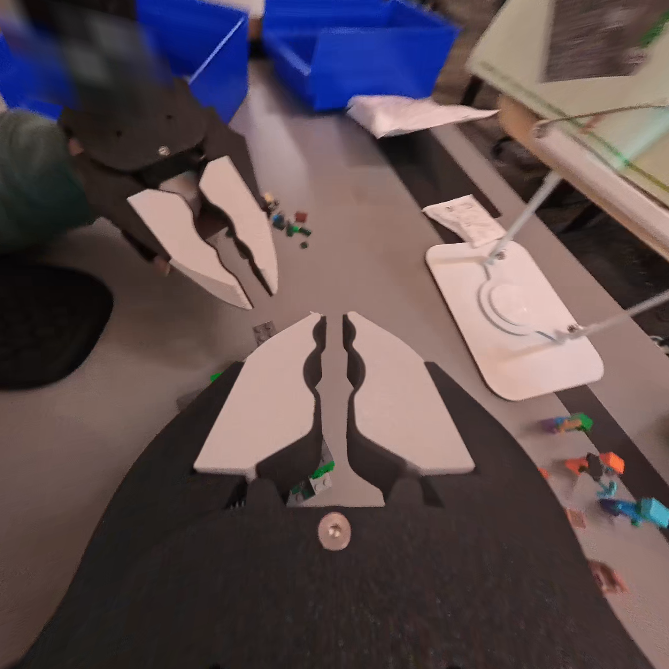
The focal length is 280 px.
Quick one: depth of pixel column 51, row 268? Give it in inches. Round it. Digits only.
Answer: 11
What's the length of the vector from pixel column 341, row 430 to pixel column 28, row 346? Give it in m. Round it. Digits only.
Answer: 0.29
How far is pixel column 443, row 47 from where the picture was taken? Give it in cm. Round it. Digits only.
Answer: 50
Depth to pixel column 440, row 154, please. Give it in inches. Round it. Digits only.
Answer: 20
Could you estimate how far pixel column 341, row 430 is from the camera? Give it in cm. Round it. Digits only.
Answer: 27
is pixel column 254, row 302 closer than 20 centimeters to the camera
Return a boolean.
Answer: False
